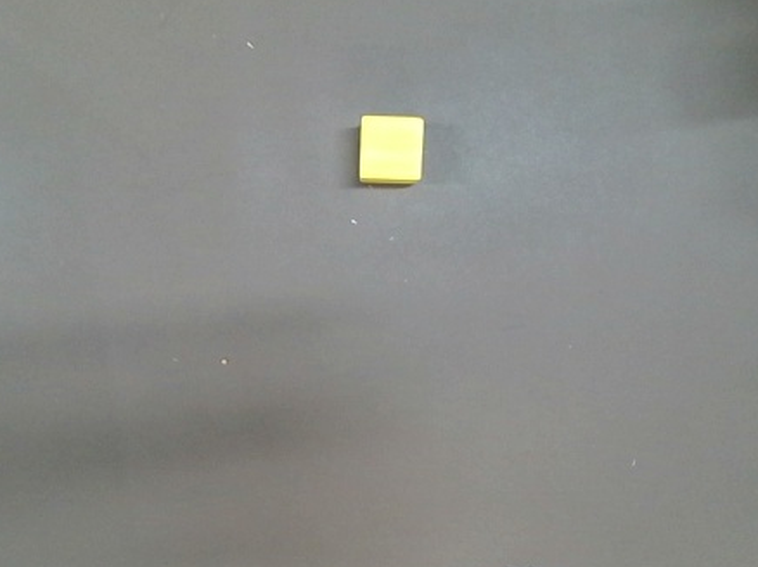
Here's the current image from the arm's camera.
The z-distance from the camera to the block at x=390, y=147 is 533 mm.
The real width of the block at x=390, y=147 is roughly 52 mm.
